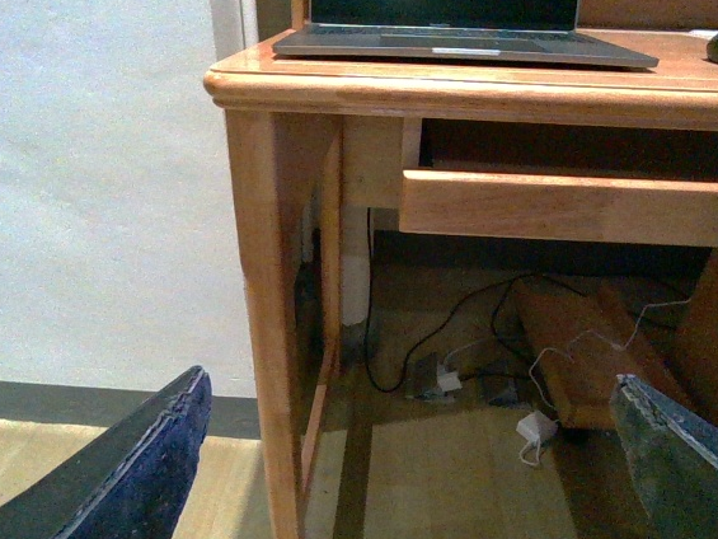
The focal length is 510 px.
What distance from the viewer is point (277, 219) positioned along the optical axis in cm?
42.4

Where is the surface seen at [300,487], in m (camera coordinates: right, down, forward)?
(-0.070, 0.262, 0.602)

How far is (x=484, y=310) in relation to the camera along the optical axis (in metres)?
1.306

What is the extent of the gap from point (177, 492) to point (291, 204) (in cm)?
39.3

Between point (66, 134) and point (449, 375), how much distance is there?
815 millimetres

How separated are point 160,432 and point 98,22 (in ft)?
2.336

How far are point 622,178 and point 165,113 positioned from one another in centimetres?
57.2

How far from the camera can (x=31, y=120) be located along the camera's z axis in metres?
0.701

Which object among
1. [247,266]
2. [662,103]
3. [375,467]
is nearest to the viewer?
[662,103]

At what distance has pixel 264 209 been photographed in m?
0.416

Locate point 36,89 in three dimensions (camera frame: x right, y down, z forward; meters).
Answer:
(-0.429, -0.239, 0.680)

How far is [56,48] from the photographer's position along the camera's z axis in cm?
65.3

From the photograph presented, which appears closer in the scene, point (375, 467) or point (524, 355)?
point (375, 467)

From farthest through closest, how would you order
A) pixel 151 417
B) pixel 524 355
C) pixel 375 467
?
pixel 524 355 > pixel 375 467 > pixel 151 417

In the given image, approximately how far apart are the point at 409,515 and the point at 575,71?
2.367 feet

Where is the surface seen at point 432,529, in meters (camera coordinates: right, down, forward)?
(0.120, 0.424, 0.810)

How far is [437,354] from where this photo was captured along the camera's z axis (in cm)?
115.1

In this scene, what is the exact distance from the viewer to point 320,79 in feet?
1.147

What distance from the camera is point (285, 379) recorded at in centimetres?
50.1

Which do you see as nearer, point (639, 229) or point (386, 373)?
point (639, 229)

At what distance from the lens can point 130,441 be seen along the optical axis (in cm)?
7.5

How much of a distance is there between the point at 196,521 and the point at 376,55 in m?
0.787

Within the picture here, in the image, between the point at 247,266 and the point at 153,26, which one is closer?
the point at 247,266
